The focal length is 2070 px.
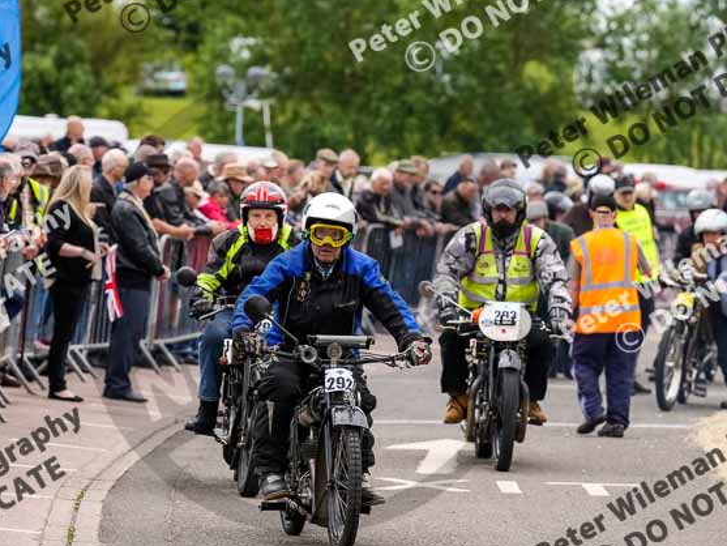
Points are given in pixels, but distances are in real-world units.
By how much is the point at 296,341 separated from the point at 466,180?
55.5 ft

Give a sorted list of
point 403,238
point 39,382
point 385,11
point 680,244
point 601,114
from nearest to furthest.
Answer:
1. point 39,382
2. point 680,244
3. point 403,238
4. point 601,114
5. point 385,11

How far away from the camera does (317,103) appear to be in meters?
60.6

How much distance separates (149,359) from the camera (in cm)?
2002

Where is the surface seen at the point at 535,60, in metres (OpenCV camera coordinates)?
(5.03, -6.20, 60.62)

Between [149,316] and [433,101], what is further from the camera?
[433,101]

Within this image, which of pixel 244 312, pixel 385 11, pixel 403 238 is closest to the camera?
pixel 244 312

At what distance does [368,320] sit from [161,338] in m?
5.39

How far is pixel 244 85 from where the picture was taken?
61.1 metres

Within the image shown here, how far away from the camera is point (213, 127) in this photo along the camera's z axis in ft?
210

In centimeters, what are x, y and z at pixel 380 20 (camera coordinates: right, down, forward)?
(47, -704, 5773)

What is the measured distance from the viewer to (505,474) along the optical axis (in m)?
14.3

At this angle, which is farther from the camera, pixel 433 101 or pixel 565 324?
pixel 433 101

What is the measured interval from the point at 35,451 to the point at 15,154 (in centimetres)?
442

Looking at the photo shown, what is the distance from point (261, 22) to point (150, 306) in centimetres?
4417

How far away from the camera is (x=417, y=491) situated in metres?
13.2

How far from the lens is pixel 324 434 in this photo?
417 inches

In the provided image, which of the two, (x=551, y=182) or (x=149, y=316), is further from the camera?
(x=551, y=182)

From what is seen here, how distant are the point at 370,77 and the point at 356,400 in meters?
48.8

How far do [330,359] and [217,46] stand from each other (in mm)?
51818

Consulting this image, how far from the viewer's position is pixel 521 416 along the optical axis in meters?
14.4

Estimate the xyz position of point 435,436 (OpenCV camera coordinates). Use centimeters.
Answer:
(57, 131, 1649)

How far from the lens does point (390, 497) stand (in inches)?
512
